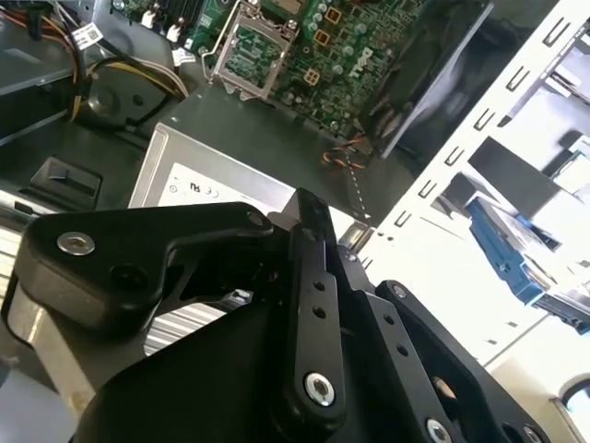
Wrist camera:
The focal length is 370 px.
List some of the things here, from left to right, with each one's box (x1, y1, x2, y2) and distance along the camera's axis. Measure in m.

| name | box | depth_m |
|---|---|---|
| green motherboard | [113, 0, 432, 138] | 0.309 |
| silver metal power supply | [130, 86, 355, 236] | 0.211 |
| orange black cable | [323, 135, 366, 170] | 0.297 |

